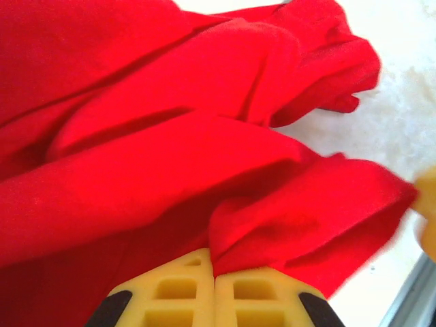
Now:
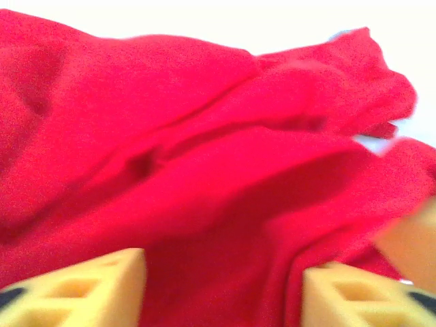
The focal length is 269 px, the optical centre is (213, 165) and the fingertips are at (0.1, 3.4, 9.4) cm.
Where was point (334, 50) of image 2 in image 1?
[291, 11]
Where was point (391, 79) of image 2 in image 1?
[352, 44]
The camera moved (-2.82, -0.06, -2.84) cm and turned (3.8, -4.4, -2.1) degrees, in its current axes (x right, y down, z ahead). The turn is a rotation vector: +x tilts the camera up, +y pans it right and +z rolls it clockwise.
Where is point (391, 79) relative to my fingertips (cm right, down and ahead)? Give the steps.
In image 1: (352, 44)
Lens distortion: small
Corrected for the turn = (352, 44) rotated by (-3.8, 4.4, 2.1) degrees = (379, 66)
Disparity in y = 66 − 79 = -13 px
Pixels from centre = 66 − 165 = -99 px
Depth = (focal length × move down − pixels from centre × move ahead) / disparity = (269 × (-0.06) − (-99) × (-2.84)) / (-13) = (-16.14 − 281.16) / (-13) = -297.3 / (-13) = 22.9 cm
Right of the camera ≈ 15.4 cm
Down from the camera ≈ -7.4 cm
From the fingertips = (right, down, depth) − fingertips = (15.4, -7.4, 22.9) − (0.1, 3.4, 9.4) = (15.3, -10.8, 13.5) cm
Would the fingertips close on that exact spot? no
